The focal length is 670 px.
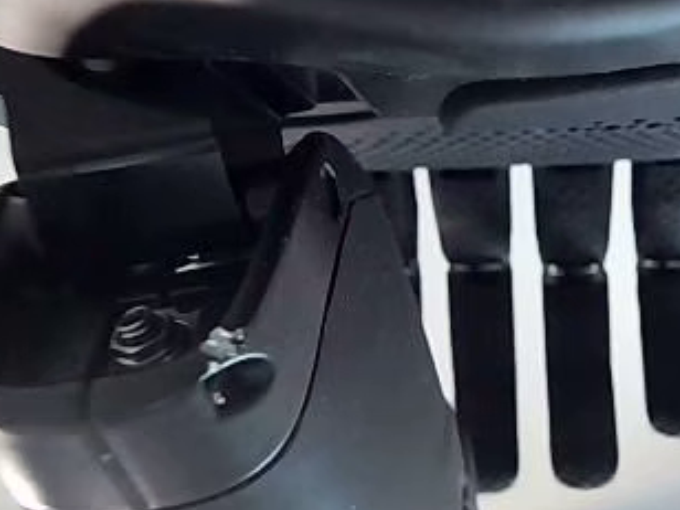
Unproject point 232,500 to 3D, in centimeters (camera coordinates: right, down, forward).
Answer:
(-0.9, 2.2, 6.1)

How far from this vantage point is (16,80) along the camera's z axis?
0.068 meters

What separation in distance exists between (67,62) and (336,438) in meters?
0.043

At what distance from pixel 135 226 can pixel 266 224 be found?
0.012m

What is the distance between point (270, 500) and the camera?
0.205 ft

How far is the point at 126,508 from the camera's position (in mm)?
60

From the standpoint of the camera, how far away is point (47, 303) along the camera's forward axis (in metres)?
0.070

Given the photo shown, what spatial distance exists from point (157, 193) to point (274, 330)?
0.017 m

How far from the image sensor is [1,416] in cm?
5.8

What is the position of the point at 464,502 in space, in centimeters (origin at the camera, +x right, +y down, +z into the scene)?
(1.9, 3.8, 10.1)

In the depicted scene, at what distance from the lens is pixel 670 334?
14.7 centimetres

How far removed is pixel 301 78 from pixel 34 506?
0.150 ft

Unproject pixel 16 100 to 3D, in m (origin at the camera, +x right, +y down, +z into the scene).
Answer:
(-0.029, -0.014, 0.068)

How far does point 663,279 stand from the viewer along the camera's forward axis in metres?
0.146

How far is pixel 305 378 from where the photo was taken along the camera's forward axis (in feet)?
0.207

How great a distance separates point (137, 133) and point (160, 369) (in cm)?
2.1

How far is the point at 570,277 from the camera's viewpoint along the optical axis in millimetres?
148

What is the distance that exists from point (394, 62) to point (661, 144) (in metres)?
0.055
